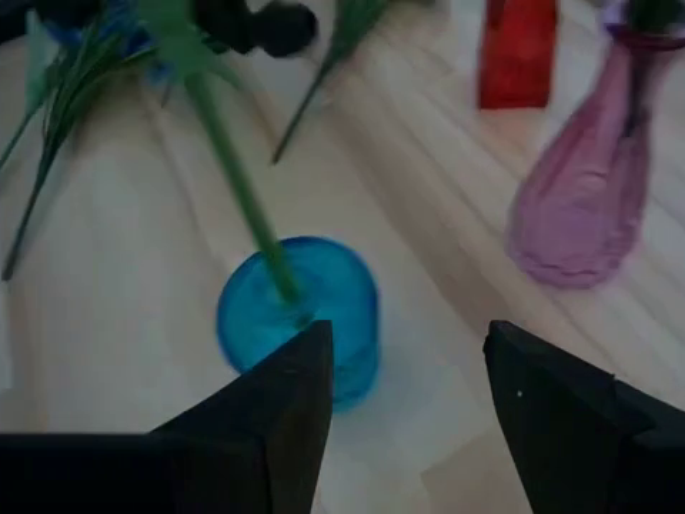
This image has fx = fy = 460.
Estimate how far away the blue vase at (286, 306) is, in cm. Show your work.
Real span ≈ 6.8 cm
Endpoints: (229, 282), (376, 344)
Span in the image = √((376 - 229)² + (344 - 282)²) = 160 px
Depth = focal length × real span / span in the image = 460 × 6.8 / 160 = 19.6 cm
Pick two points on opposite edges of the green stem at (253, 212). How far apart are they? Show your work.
Real span ≈ 8.7 cm
Endpoints: (190, 74), (295, 303)
Span in the image = √((295 - 190)² + (303 - 74)²) = 252 px
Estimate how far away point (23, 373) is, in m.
0.28
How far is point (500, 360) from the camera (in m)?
0.10
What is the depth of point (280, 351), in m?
0.09
